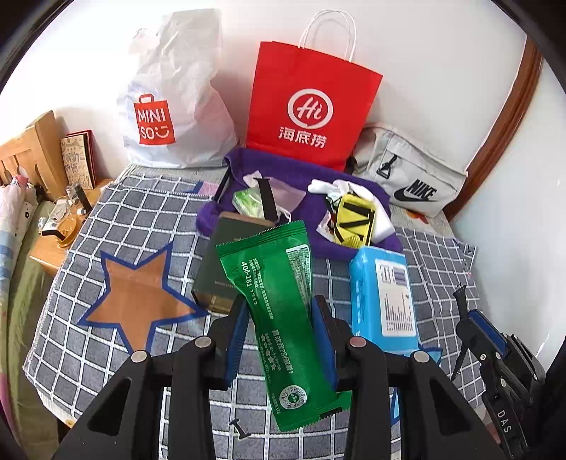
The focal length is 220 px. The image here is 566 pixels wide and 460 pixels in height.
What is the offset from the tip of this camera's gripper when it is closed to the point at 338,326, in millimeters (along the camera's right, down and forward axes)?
(27, 2, -40)

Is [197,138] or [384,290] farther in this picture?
[197,138]

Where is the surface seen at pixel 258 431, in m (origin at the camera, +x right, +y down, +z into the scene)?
(-0.025, 0.221, 0.188)

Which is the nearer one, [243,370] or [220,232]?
[243,370]

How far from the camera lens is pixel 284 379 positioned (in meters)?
0.11

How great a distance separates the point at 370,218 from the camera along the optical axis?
37.1 centimetres

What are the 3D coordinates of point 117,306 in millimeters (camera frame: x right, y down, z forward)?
(-224, 84, 231)

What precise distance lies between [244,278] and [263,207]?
23.2 centimetres

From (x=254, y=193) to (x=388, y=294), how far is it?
0.27 meters

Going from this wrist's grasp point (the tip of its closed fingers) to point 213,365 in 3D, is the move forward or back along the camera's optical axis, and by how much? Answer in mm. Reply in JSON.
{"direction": "back", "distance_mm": 60}

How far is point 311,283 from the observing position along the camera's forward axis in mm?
123

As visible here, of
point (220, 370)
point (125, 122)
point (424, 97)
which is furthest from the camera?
point (424, 97)

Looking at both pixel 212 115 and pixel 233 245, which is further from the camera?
pixel 212 115

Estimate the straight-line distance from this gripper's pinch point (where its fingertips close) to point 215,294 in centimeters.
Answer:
11.4

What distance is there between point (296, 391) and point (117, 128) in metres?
0.75

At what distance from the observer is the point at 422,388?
4.9 centimetres

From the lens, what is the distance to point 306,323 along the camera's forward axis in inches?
4.50

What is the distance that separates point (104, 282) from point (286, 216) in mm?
305

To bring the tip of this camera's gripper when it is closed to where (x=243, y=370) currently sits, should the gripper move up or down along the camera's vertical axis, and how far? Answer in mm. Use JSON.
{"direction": "down", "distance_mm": 116}

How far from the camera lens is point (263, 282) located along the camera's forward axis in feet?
0.40

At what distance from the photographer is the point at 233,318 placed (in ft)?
0.32

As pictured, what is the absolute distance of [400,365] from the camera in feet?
0.22

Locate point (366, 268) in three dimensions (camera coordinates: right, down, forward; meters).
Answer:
(0.122, 0.032, 0.288)

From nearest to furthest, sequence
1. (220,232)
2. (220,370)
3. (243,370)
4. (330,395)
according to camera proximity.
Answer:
(220,370) → (330,395) → (243,370) → (220,232)

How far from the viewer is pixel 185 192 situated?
37.1 cm

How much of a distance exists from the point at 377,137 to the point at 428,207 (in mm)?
241

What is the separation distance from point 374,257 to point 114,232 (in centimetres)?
42.4
